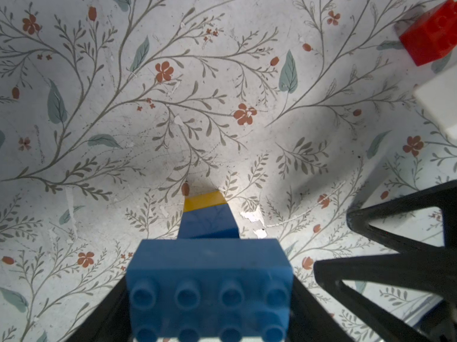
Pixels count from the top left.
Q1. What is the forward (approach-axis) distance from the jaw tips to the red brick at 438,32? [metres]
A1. 0.127 metres

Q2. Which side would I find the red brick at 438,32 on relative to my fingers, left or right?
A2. right

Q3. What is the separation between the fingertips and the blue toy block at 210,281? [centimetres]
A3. 2.8 centimetres

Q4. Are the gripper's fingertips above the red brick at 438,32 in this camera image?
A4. no

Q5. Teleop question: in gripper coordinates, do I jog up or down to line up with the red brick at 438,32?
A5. up

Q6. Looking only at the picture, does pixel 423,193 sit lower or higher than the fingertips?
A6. higher

